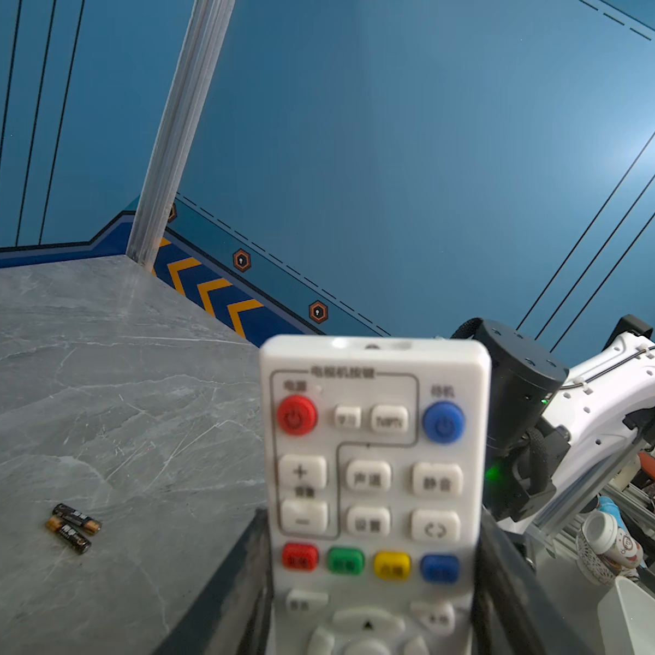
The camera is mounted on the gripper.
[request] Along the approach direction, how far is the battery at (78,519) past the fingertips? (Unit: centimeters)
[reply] 17.5cm.
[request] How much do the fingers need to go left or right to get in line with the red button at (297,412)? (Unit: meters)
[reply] Left by 0.015m.
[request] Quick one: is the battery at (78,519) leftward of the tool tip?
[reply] Yes.
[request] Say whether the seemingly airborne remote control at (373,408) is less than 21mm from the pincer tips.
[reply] No.
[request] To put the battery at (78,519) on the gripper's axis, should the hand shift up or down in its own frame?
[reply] Down.
